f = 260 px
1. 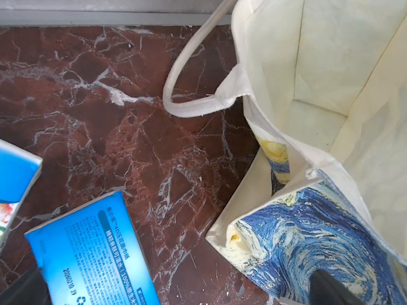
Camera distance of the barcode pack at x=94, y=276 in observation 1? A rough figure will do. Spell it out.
Twenty-four centimetres.
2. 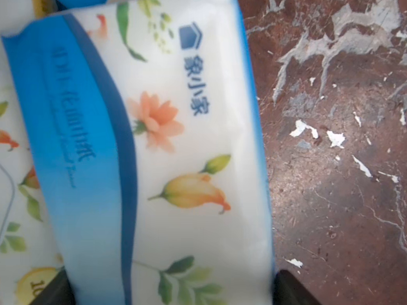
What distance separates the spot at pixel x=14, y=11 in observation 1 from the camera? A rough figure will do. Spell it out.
Thirty centimetres.
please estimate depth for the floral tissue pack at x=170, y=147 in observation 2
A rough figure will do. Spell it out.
Seven centimetres.
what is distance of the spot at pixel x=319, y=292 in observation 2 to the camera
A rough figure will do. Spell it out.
Twenty centimetres.
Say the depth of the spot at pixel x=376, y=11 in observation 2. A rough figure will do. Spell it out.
Sixteen centimetres.
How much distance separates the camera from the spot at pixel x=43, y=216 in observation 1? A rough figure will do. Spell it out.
Twenty-eight centimetres.
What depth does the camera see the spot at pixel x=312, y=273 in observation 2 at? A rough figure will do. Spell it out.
Nineteen centimetres.
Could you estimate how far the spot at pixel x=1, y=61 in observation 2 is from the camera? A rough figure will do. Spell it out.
Eight centimetres.
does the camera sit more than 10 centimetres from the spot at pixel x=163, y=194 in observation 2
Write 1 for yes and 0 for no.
0
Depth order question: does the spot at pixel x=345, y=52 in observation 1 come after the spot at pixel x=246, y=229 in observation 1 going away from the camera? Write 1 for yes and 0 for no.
1
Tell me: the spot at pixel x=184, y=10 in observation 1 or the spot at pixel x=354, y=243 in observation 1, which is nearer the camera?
The spot at pixel x=354, y=243 in observation 1.
